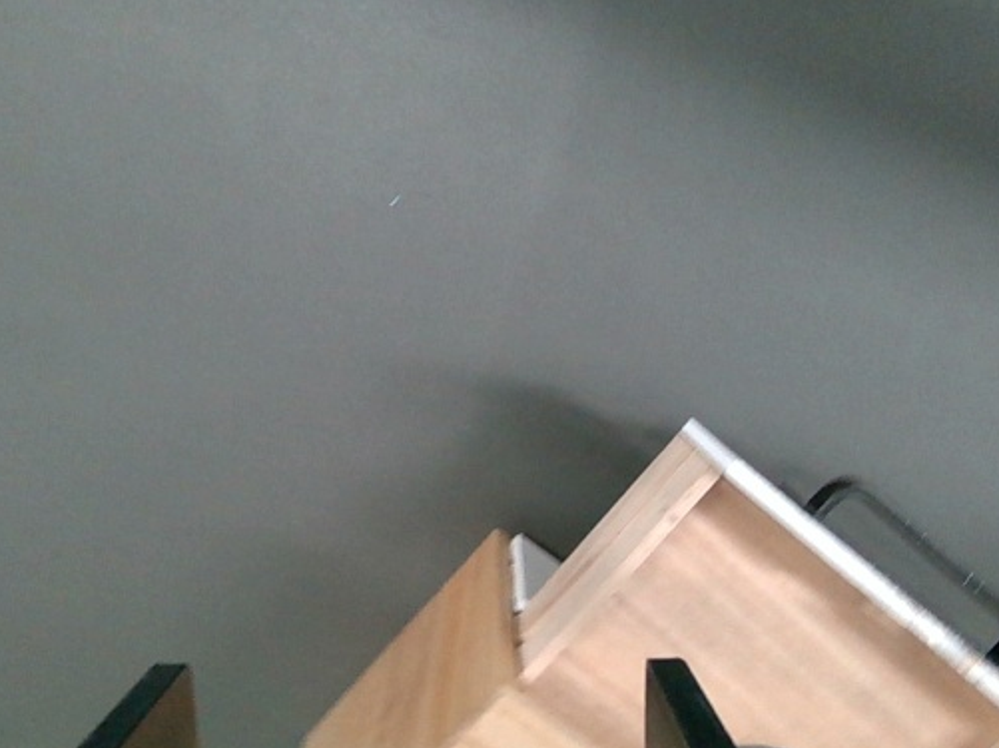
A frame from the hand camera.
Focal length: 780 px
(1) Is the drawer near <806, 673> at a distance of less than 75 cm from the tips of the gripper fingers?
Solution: yep
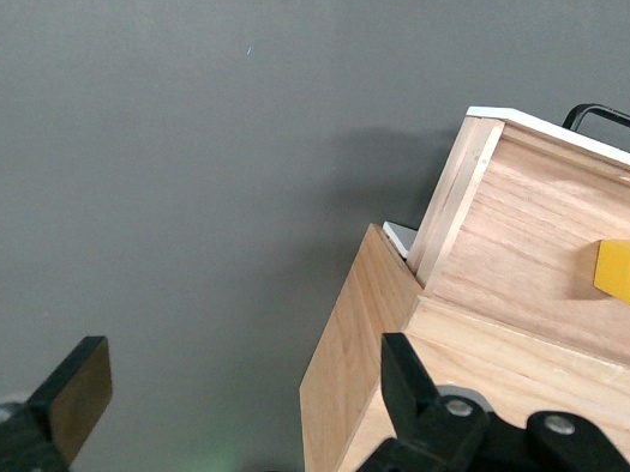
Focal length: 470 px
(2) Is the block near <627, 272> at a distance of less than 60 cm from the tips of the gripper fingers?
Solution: yep
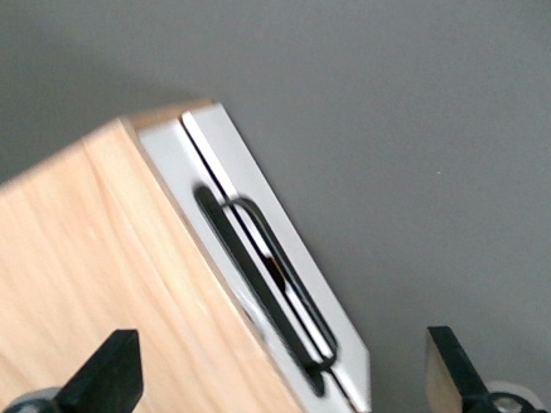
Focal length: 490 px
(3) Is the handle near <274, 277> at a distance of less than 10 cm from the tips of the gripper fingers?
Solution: nope
